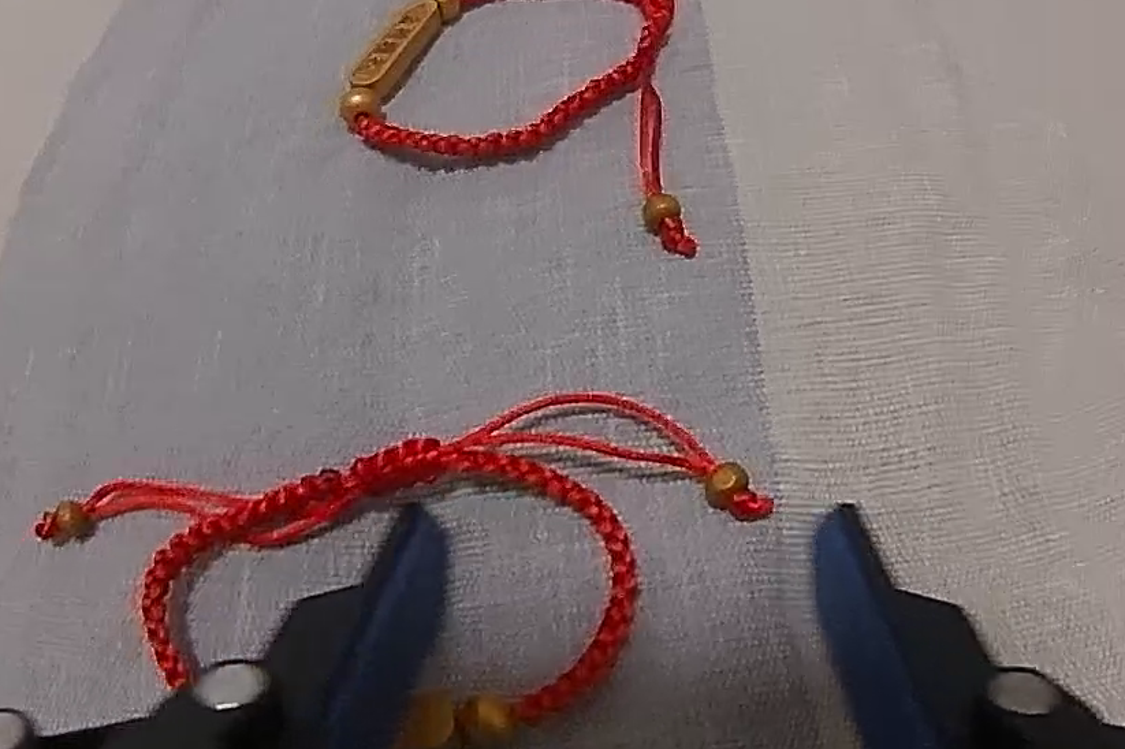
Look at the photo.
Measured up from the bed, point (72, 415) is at 0.0 cm.
